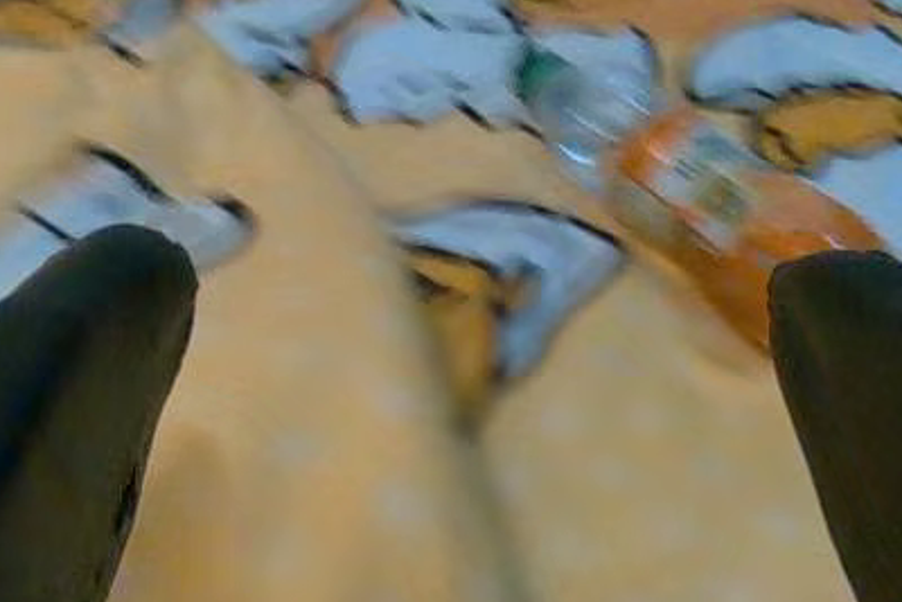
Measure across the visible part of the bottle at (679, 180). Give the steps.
Actual span ≈ 5.4 cm
Edges: (629, 239), (722, 132)
Apparent span = √((722 - 629)² + (239 - 132)²) = 142 px
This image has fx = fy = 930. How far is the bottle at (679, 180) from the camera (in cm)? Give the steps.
Distance from the camera = focal length · actual span / apparent span = 930 · 5.4 / 142 = 35.4 cm
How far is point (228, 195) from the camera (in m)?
0.327
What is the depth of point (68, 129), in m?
0.386
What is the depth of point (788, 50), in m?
0.505
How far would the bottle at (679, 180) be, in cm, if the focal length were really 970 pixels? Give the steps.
Distance from the camera = focal length · actual span / apparent span = 970 · 5.4 / 142 = 36.9 cm
